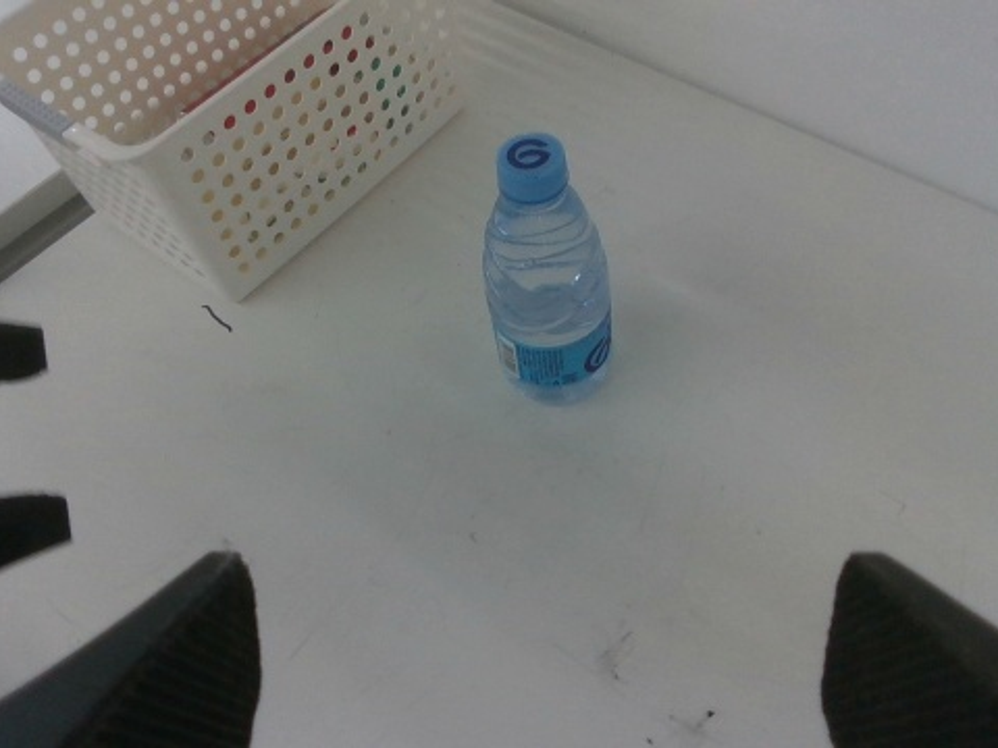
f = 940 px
[INFO] left or right from the jaws to the bottle near (543, 258): right
[INFO] the bottle near (543, 258) forward distance from tips along the approach axis: 13.2 inches
